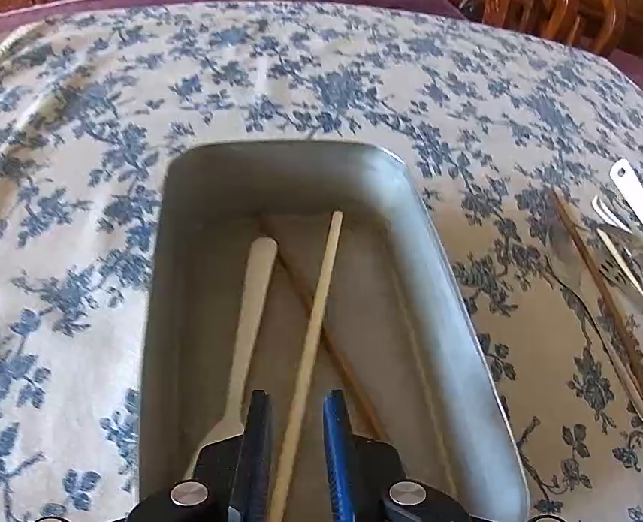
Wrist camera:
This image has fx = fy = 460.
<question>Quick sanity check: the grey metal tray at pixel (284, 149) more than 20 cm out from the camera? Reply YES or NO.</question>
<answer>YES</answer>
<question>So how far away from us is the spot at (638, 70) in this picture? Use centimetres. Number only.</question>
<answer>103.0</answer>
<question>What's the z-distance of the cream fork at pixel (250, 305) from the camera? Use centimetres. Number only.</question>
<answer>22.1</answer>
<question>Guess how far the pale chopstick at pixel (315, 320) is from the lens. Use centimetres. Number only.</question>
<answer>22.8</answer>
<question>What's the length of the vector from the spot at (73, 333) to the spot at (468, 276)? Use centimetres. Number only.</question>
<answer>22.0</answer>
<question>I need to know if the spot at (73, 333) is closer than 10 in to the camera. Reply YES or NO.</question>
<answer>YES</answer>
